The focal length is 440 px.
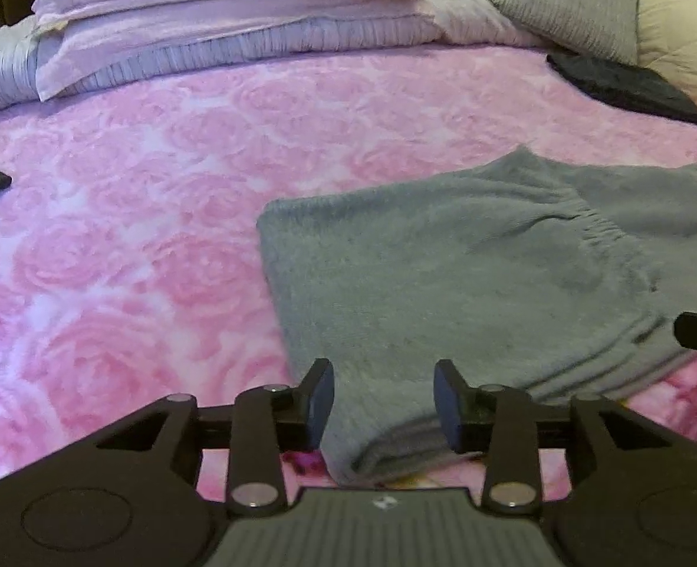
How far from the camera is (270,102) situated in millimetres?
574

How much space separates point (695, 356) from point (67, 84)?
87.9cm

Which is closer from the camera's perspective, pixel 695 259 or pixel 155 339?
pixel 155 339

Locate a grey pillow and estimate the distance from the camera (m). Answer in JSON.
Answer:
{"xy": [568, 7], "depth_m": 0.792}

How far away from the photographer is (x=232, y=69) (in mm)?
674

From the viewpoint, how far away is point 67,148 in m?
0.496

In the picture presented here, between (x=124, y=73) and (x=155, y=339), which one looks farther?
(x=124, y=73)

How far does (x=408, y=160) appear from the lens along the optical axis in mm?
471

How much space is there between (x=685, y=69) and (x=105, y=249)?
4.060 feet

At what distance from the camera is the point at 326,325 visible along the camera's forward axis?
0.264 meters

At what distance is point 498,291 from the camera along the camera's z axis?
292 mm

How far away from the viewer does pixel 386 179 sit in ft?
1.439

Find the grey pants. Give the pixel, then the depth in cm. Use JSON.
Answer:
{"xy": [485, 270], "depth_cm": 30.5}

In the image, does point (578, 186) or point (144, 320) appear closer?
point (144, 320)

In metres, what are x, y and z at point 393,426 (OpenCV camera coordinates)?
(0.020, 0.067, 0.198)

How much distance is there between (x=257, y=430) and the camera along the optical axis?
0.085m

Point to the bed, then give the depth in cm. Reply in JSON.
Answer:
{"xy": [120, 218], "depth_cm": 38.2}

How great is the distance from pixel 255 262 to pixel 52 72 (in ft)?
1.810

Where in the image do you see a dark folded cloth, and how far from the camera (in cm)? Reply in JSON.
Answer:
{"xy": [628, 88], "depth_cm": 68.4}

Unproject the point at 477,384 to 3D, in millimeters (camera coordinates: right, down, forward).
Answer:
(69, 55, 229)

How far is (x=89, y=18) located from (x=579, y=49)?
40.28 inches
